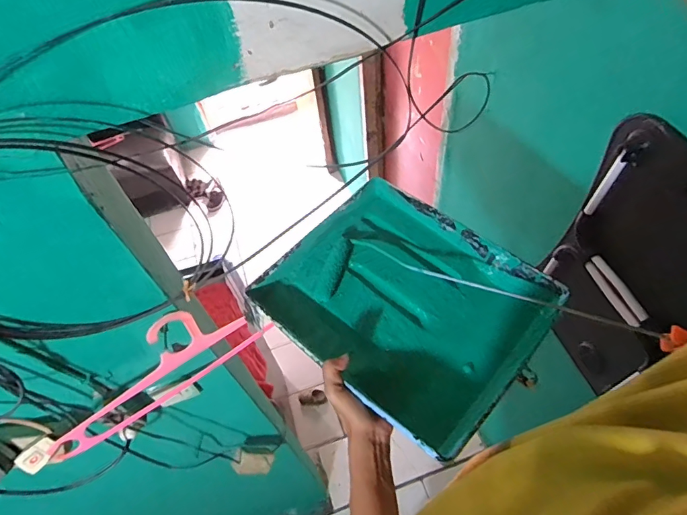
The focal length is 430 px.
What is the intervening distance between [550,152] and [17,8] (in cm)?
100.6

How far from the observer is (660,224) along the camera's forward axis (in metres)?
0.716

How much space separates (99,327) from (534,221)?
1086 millimetres

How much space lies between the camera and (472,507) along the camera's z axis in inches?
12.69

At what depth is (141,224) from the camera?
0.649 metres

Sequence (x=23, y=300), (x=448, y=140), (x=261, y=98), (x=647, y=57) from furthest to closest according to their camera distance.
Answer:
(x=448, y=140) > (x=261, y=98) > (x=647, y=57) > (x=23, y=300)

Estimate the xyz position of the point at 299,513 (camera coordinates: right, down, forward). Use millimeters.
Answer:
(-199, 1157, 1941)

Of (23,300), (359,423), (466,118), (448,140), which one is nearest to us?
(359,423)

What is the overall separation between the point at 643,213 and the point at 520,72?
44.1 cm

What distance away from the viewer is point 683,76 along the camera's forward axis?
60.0cm

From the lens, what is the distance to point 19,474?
2.364 feet

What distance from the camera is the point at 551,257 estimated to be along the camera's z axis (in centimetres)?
97.7

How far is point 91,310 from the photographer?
24.47 inches

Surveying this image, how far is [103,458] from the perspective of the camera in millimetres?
834

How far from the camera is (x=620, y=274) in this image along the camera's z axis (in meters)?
0.810

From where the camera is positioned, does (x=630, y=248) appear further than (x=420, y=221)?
Yes

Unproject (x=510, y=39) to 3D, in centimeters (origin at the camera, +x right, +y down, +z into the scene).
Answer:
(37.3, -48.7, 95.8)

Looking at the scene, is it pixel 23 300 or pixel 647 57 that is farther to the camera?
pixel 647 57

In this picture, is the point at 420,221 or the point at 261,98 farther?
the point at 261,98

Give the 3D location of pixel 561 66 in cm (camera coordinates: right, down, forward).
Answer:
(43.2, -37.8, 85.0)

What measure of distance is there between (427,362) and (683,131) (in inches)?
20.68

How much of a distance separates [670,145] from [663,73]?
0.107m

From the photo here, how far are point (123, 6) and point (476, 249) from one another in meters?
0.513
